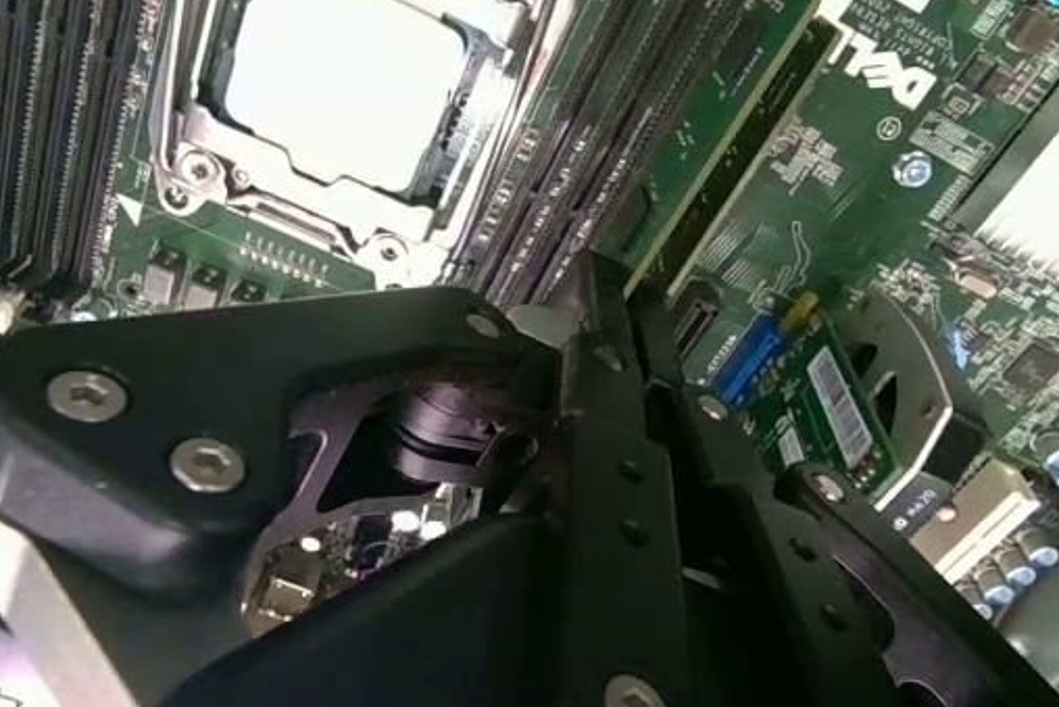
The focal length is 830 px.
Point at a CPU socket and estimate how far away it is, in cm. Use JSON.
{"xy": [370, 21], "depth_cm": 16.7}
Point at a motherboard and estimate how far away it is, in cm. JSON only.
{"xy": [878, 105], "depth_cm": 17.8}
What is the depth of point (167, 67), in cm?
17.6
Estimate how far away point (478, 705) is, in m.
0.065
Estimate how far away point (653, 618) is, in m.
0.073
